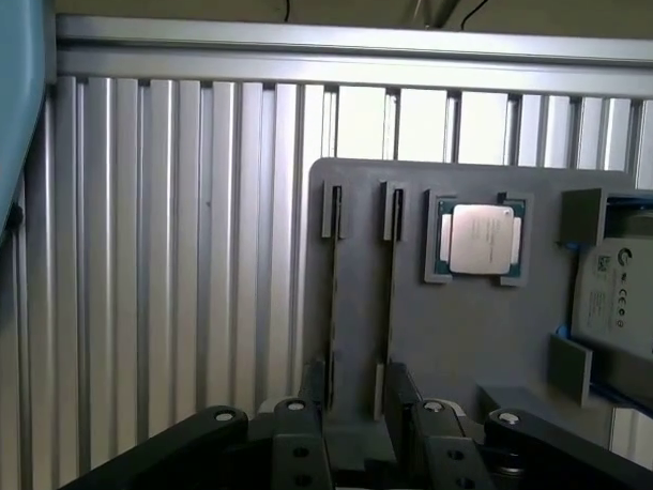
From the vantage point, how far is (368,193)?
0.268 metres

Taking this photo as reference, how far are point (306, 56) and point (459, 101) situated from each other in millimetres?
103

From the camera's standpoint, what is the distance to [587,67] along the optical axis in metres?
0.278

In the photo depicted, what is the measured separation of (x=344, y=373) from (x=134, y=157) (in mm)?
196

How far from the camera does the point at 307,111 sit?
0.273 m

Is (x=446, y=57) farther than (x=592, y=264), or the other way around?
(x=446, y=57)

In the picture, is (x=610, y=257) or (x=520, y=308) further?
(x=520, y=308)

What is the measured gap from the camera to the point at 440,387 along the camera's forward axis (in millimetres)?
274

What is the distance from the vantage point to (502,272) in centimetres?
25.9

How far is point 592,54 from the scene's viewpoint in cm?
27.4

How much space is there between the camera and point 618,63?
0.276 m

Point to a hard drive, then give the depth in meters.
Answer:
(621, 296), 0.228 meters

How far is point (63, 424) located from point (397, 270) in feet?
0.813

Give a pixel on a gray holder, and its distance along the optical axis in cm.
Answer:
[461,336], 27.3 cm

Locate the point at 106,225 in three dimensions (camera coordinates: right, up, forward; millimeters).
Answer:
(-145, 13, 274)

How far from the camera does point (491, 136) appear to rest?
0.903ft

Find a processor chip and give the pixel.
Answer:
(480, 240)

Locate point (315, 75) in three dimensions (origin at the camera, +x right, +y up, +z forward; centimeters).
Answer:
(-0.7, 10.9, 27.1)

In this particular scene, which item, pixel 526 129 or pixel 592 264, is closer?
pixel 592 264

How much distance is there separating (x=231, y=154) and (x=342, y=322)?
13.0cm
